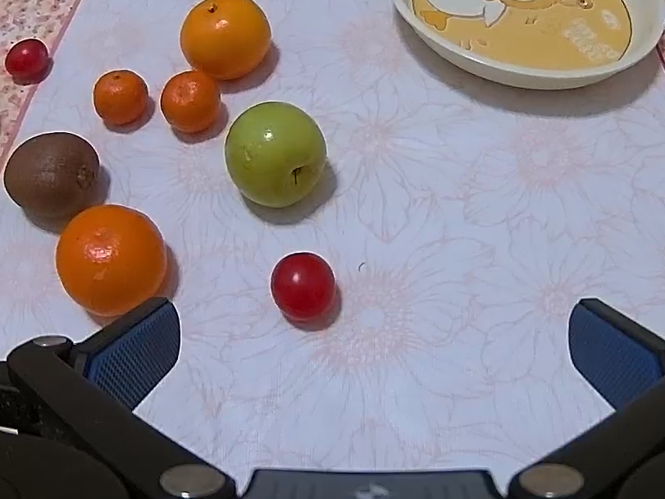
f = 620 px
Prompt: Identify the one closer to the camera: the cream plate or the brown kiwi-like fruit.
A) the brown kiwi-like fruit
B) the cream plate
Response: A

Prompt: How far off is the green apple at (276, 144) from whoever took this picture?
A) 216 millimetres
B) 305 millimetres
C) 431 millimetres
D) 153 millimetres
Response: B

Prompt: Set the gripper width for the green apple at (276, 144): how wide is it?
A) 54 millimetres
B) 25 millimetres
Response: A

